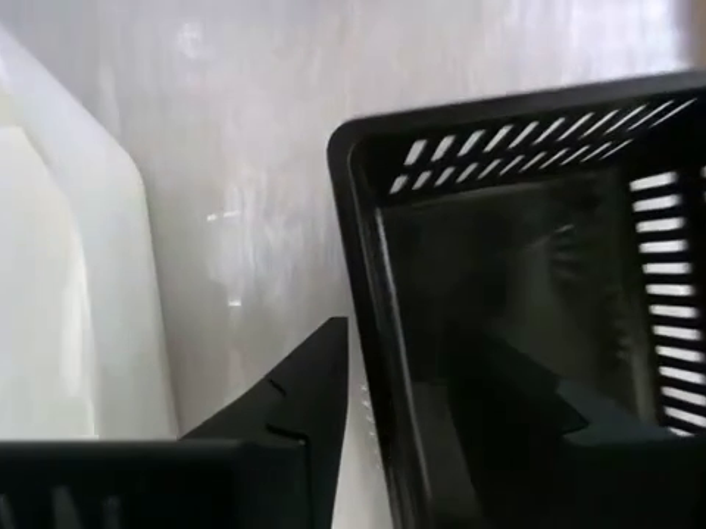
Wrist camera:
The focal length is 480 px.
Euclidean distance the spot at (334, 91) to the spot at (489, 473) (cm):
12.2
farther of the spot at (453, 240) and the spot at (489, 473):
spot at (453, 240)
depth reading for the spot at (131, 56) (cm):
14.9
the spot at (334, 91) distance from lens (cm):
15.5
